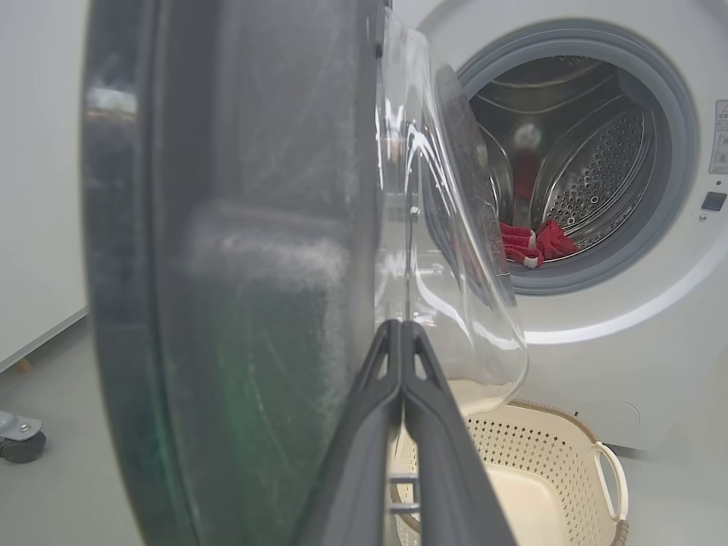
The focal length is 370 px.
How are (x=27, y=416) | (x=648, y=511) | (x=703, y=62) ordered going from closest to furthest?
1. (x=703, y=62)
2. (x=648, y=511)
3. (x=27, y=416)

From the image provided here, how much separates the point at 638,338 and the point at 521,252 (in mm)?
188

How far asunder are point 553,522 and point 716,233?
1.399ft

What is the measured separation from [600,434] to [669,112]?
477mm

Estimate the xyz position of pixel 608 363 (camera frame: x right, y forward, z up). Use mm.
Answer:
(341, 492, -128)

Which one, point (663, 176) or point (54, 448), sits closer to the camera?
point (663, 176)

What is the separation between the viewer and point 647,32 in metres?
0.32

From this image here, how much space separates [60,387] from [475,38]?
94.6 centimetres

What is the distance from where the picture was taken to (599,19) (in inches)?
13.06

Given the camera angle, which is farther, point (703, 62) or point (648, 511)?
point (648, 511)

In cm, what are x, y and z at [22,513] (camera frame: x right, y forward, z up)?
(-48.6, 54.1, -34.1)

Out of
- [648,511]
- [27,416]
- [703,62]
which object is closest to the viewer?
[703,62]

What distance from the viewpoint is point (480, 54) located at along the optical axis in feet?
1.25

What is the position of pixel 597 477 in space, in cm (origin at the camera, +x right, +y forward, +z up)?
(28.8, 43.7, -25.5)

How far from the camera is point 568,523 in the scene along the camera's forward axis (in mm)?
472

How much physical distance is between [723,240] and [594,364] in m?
0.22

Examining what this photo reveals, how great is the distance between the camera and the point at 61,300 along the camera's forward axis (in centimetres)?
93.9

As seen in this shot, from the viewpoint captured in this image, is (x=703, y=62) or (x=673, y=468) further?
(x=673, y=468)

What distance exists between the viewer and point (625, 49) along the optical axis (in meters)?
0.34

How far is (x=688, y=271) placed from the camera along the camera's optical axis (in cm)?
41.4

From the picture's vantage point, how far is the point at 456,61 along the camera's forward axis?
1.286 ft

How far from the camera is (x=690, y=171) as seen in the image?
36.5cm

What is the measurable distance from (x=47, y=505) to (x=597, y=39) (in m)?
0.92
